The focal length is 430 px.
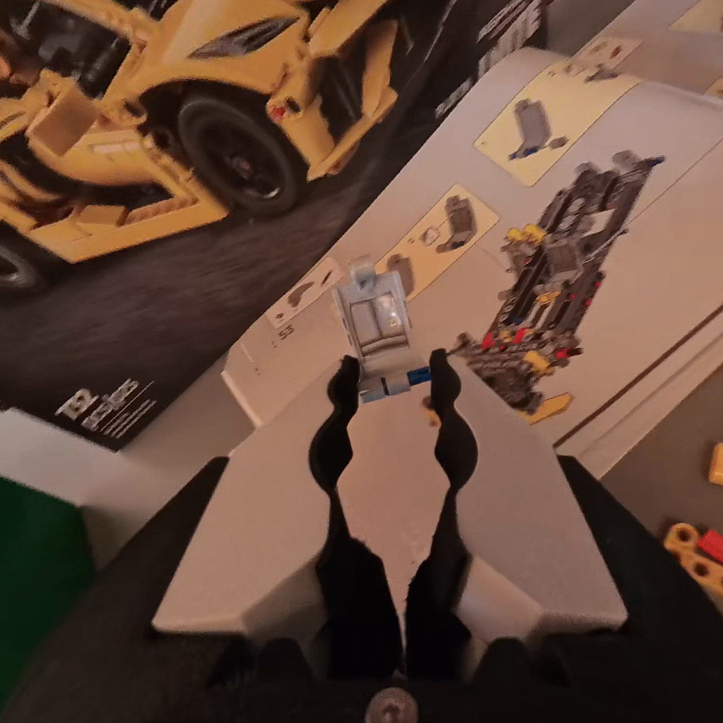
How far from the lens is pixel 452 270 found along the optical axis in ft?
0.78

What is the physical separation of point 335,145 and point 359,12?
0.186 ft

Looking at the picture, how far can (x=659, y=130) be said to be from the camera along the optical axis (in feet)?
0.69

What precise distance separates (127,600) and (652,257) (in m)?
0.22

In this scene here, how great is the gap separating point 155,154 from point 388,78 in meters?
0.13

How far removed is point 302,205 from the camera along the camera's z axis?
0.26m

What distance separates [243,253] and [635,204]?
200 mm

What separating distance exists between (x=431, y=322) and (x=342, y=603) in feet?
0.57

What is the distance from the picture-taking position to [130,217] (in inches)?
8.59

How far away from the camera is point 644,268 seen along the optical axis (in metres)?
0.19

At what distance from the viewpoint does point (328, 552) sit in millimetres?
71

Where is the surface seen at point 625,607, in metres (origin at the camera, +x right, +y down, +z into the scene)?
(0.040, 0.037, 0.058)

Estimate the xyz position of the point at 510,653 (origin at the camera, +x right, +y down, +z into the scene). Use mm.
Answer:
(20, 40, 53)

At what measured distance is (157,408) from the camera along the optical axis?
0.892ft

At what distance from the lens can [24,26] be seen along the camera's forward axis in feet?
0.58

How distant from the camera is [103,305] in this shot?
0.23 meters

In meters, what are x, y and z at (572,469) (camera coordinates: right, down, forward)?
(0.045, 0.023, 0.085)
